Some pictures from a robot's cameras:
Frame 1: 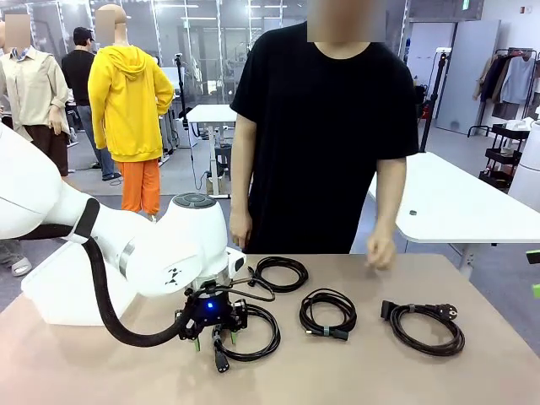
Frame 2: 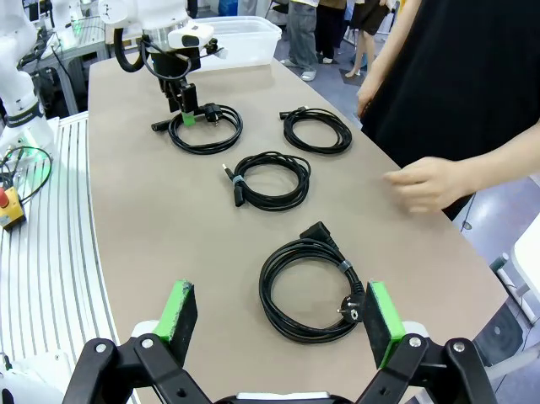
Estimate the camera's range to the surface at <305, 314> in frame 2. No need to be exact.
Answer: 39 centimeters
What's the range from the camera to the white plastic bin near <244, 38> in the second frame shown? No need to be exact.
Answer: 77 centimeters
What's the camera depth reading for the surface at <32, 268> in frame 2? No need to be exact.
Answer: 52 centimeters
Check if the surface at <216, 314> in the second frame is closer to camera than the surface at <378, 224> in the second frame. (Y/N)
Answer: Y
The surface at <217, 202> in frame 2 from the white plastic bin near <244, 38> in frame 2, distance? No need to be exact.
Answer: 55 centimeters
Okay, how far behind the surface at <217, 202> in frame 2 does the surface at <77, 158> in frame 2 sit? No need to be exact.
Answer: 25 centimeters
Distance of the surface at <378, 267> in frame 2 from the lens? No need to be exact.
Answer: 45 centimeters
